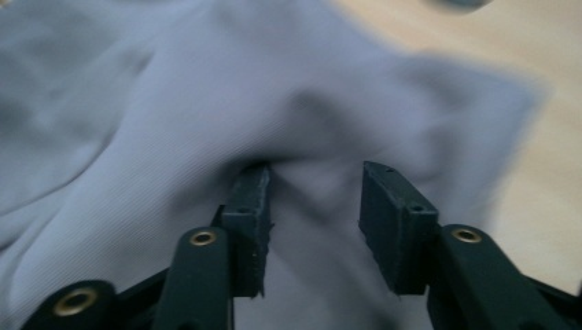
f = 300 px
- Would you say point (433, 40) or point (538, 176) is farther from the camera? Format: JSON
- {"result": "point (433, 40)"}
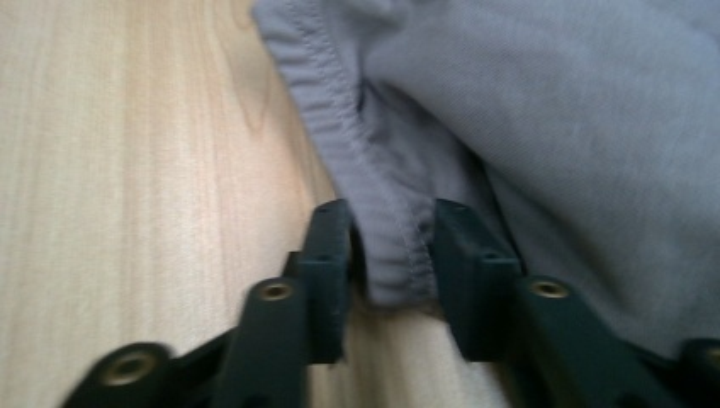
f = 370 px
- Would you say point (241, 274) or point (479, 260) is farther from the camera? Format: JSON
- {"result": "point (241, 274)"}
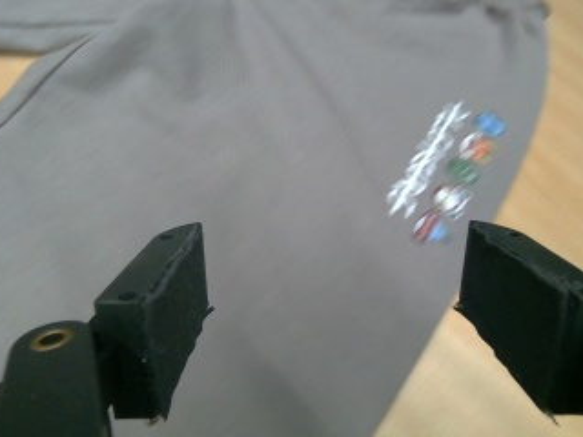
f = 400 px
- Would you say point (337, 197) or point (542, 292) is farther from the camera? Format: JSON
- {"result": "point (337, 197)"}
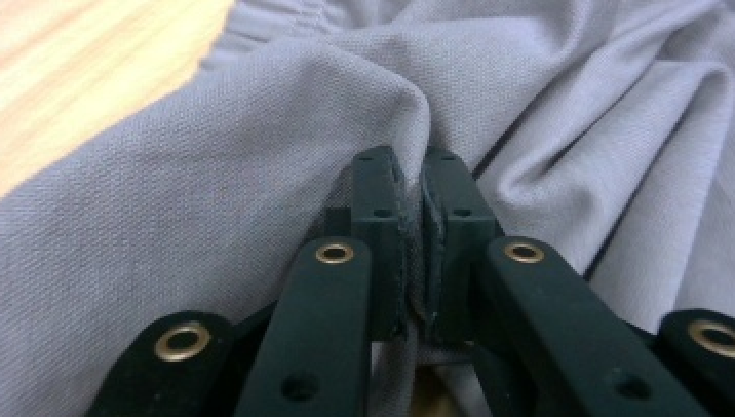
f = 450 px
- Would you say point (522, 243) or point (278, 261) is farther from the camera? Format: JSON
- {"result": "point (278, 261)"}
